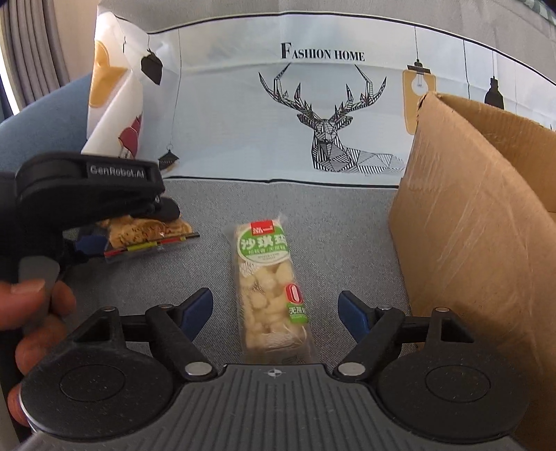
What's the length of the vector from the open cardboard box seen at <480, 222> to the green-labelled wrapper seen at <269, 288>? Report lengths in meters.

0.125 metres

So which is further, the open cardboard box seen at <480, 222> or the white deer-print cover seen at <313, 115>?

The white deer-print cover

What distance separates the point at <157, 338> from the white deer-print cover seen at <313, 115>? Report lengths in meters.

0.357 metres

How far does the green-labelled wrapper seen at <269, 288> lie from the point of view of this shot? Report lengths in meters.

0.160 metres

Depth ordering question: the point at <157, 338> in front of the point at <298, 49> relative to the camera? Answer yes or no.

Yes

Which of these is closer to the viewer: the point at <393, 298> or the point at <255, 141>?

The point at <393, 298>

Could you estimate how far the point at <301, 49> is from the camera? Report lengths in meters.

0.318 metres

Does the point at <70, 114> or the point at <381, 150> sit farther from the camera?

The point at <381, 150>

